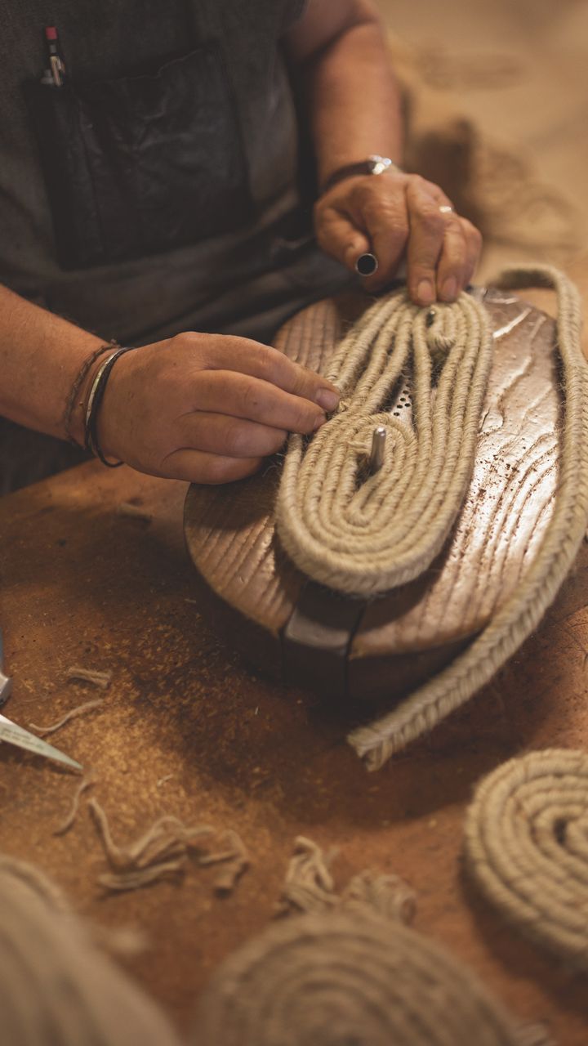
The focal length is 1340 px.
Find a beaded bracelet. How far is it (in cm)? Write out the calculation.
Pixel: (96, 405)
Endpoints: (95, 456), (118, 348)
Span in the image = sqrt((118 - 95)^2 + (456 - 348)^2) = 110 px
True span ≈ 7.5 cm
Depth = focal length * true span / span in the image = 1340 * 7.5 / 110 = 91.4 cm
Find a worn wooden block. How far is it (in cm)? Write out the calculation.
Pixel: (451, 581)
Endpoints: (253, 659), (554, 377)
Span in the image = sqrt((554 - 253)^2 + (659 - 377)^2) = 412 px
True span ≈ 25.7 cm
Depth = focal length * true span / span in the image = 1340 * 25.7 / 412 = 83.6 cm
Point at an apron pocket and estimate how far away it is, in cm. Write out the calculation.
Pixel: (142, 160)
Endpoints: (48, 196), (237, 122)
Span in the image = sqrt((237 - 48)^2 + (196 - 122)^2) = 203 px
True span ≈ 15.6 cm
Depth = focal length * true span / span in the image = 1340 * 15.6 / 203 = 103.0 cm
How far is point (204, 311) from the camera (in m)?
1.15
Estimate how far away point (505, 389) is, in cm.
94.9
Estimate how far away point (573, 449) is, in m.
0.87
